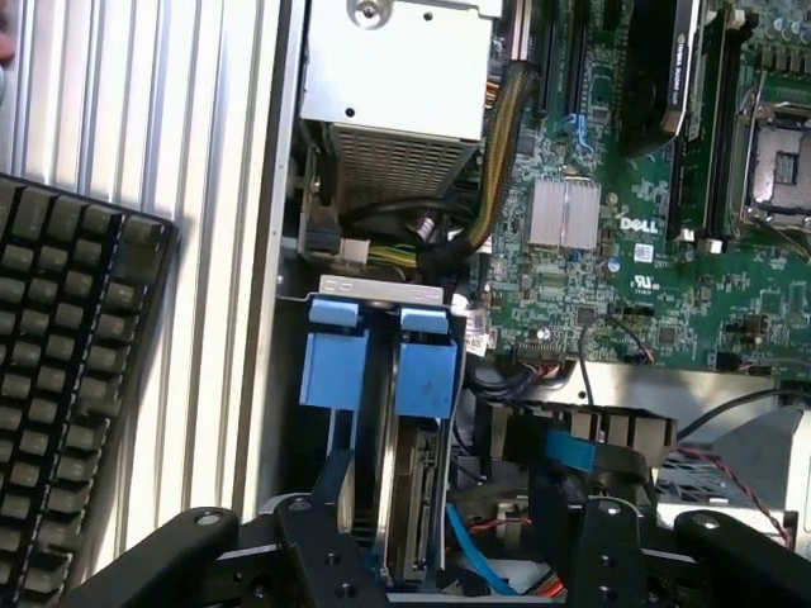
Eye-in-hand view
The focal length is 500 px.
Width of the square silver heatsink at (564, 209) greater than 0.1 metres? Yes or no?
no
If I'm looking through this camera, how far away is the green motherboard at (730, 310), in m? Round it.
I'd estimate 0.34 metres.
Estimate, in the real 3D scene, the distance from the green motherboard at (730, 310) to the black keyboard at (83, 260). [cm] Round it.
It comes to 42 centimetres.
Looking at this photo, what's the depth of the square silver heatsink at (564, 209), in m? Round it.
0.32 metres or so.
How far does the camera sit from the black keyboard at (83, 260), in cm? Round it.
About 29 centimetres.
